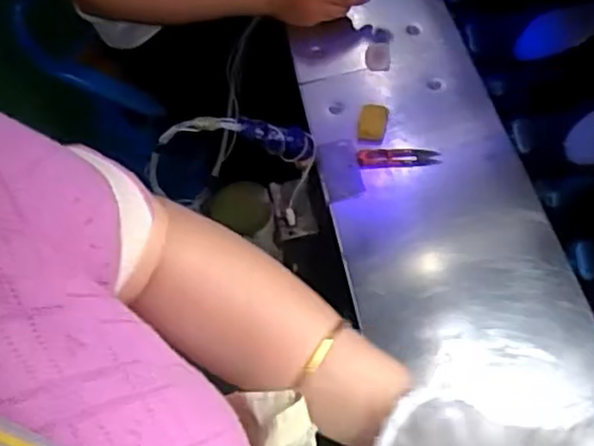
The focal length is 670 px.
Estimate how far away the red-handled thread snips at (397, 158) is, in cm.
82.4
